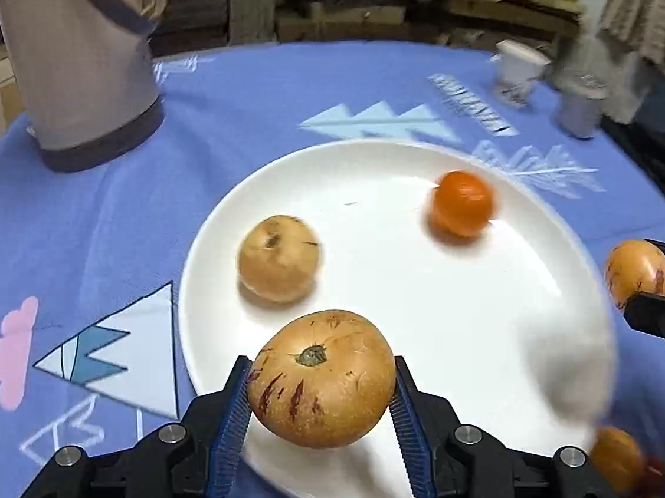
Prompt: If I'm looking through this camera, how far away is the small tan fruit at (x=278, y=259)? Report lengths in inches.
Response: Maybe 7.2 inches.

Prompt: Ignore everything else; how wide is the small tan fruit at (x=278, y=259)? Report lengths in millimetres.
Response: Probably around 43 millimetres.

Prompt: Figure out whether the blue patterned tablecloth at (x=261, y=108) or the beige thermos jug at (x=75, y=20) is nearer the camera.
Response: The beige thermos jug is the nearer one.

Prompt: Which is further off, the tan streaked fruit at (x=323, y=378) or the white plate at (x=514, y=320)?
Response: It's the white plate.

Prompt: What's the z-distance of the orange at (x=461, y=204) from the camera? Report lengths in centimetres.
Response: 21.9 centimetres from the camera.

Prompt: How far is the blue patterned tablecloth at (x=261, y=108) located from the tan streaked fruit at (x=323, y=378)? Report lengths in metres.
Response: Just about 0.349 metres.

